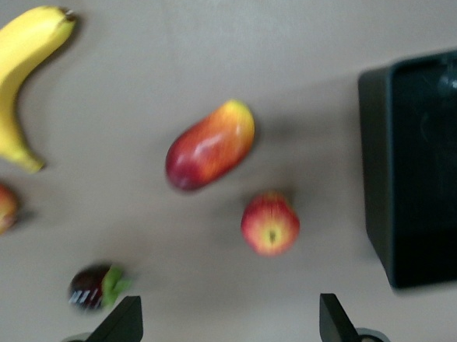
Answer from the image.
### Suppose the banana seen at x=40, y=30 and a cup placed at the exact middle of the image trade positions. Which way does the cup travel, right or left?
Left

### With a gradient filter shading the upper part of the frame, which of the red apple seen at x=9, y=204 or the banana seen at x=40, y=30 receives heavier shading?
The banana

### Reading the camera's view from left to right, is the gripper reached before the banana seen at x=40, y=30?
No

